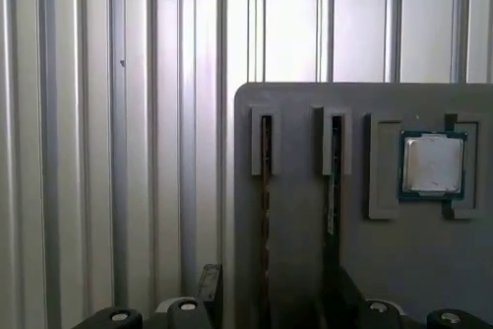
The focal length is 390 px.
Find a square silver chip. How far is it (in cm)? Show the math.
Position in the image: (433, 156)
Endpoints: (431, 195), (433, 133)
Span in pixels = √((433 − 431)² + (195 − 133)²) = 62 px
True span ≈ 3.3 cm
Distance = focal length × true span / span in pixels = 390 × 3.3 / 62 = 20.8 cm
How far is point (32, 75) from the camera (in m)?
0.220
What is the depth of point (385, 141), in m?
0.208
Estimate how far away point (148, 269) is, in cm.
22.8
